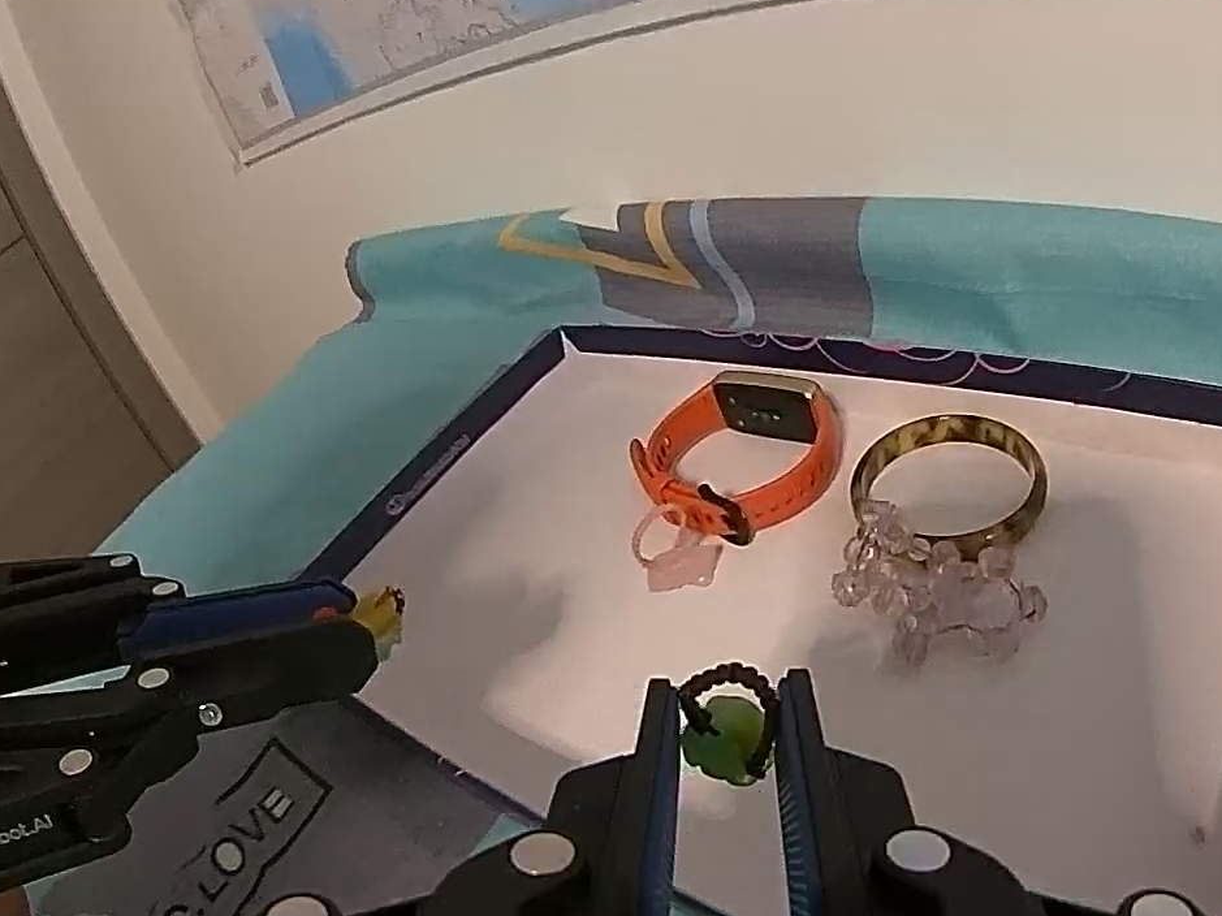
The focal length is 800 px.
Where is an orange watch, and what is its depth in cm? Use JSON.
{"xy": [771, 407], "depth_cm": 27.9}
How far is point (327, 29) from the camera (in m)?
0.432
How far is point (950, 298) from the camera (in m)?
0.316
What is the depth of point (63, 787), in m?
0.093
